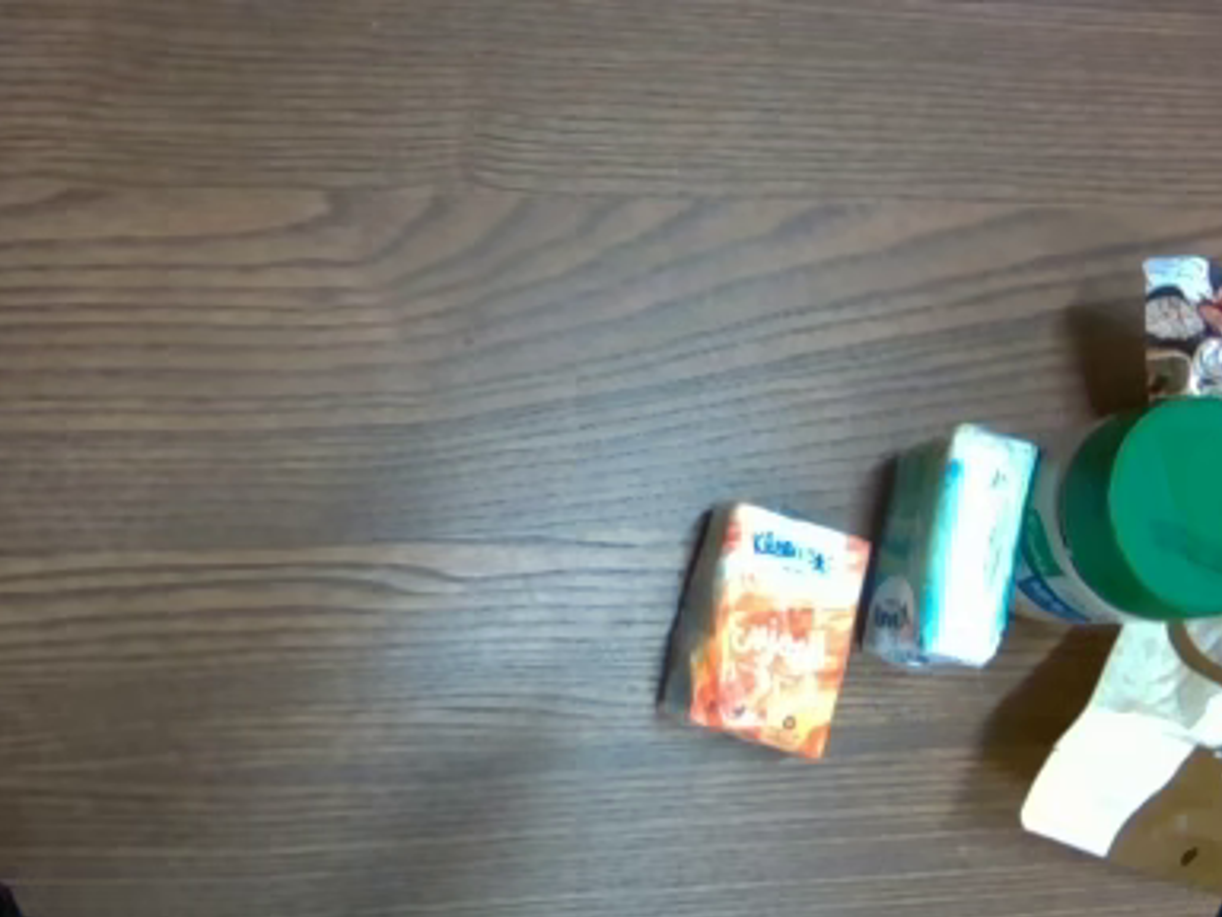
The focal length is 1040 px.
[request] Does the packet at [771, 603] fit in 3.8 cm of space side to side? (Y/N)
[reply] N
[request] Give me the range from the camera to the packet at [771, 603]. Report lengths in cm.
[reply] approximately 33.6 cm
